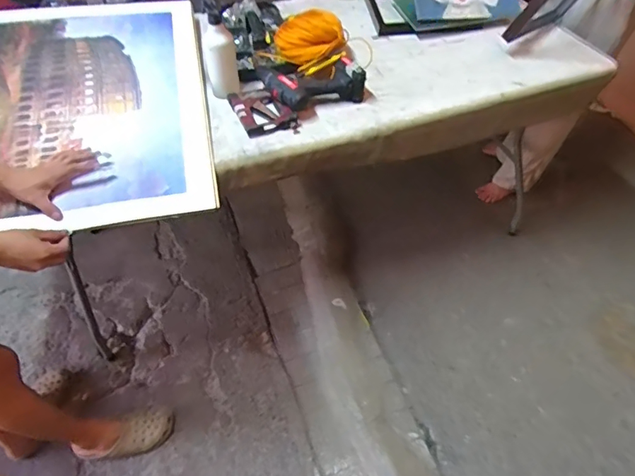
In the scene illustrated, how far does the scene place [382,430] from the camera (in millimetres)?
1384

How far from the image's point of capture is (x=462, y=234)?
6.407 ft

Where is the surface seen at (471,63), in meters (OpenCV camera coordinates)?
(0.412, -0.468, 1.299)

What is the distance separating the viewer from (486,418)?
4.891 feet

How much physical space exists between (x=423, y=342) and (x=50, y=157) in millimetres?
1233

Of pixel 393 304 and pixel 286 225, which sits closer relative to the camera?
pixel 393 304

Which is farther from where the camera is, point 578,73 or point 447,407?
point 447,407

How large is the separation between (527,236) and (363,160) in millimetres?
996

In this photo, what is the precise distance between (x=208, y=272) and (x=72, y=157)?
0.867 metres

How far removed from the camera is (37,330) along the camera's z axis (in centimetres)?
163.5

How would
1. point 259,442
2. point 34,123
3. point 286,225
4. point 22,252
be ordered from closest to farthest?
point 22,252, point 34,123, point 259,442, point 286,225

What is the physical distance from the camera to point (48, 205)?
3.053 feet

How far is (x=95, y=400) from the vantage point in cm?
148.2

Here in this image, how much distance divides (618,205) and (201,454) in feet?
6.364

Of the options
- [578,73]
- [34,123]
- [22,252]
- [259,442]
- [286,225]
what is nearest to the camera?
[22,252]

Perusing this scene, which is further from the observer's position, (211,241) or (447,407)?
(211,241)

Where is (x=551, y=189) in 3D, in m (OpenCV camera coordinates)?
(1.034, -0.214, 2.141)

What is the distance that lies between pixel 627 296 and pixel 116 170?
5.724 feet

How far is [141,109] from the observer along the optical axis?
3.670 feet

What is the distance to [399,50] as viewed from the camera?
1348mm

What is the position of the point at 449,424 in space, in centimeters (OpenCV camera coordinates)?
(39.7, 56.1, 146.2)

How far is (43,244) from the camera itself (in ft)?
2.764

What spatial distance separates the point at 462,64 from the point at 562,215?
103.6 cm
